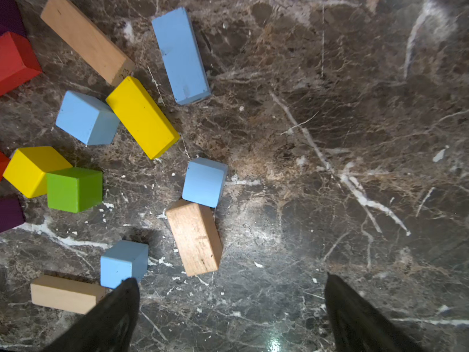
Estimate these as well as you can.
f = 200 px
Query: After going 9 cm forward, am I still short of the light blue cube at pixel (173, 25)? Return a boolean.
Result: True
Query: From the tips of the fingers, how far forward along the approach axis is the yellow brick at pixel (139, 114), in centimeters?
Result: 11 cm.
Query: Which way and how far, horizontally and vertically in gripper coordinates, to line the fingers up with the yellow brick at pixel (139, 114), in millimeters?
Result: Left 79 mm, up 56 mm.
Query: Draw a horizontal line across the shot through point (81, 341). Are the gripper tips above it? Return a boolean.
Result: True.
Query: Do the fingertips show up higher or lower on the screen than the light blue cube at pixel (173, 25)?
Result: Lower.
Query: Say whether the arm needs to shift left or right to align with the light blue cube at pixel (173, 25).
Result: Left.
